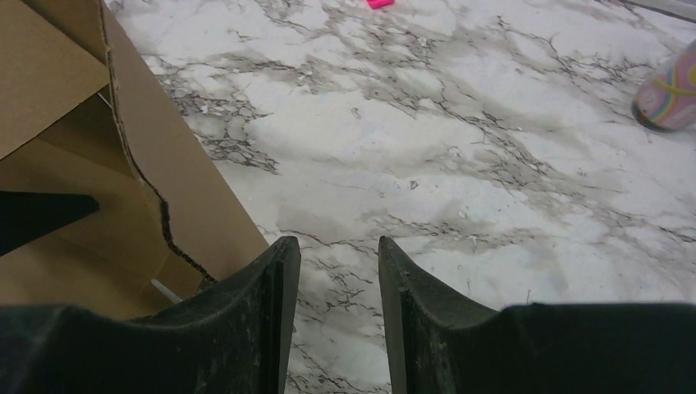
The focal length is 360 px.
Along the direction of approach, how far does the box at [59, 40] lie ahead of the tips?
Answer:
The approach depth from the fingertips to the box at [59, 40] is about 1.0 in.
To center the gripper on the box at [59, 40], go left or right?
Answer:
To center on the box at [59, 40], the arm must translate left.
